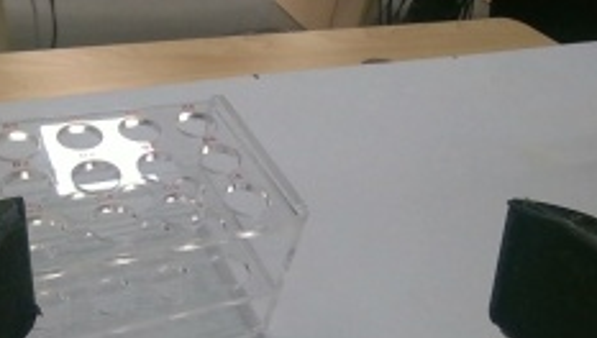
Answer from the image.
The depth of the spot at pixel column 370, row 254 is 29.6 centimeters.
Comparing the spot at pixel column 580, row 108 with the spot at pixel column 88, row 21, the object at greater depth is the spot at pixel column 88, row 21.
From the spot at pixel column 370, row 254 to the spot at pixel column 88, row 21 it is 188.5 centimeters.
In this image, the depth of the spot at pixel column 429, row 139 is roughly 40.4 centimeters.
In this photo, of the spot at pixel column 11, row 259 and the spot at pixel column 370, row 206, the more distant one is the spot at pixel column 370, row 206.
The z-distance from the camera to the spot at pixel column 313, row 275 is 27.4 centimeters.
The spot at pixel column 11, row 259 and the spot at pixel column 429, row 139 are 35.0 centimeters apart.
